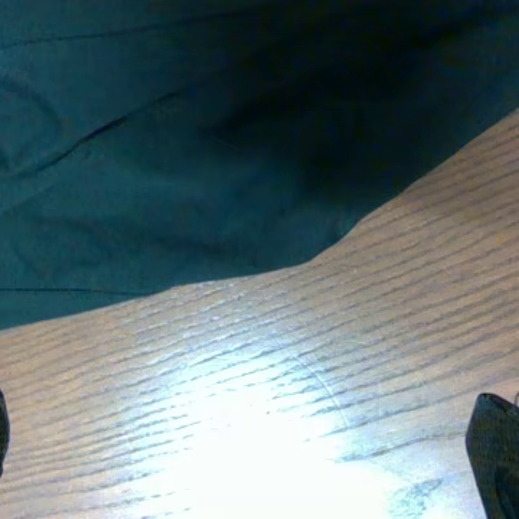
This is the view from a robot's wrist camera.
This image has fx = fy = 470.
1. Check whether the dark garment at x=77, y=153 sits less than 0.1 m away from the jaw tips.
Nope
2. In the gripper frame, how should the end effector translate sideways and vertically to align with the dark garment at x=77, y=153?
Left: 0.072 m; up: 0.027 m
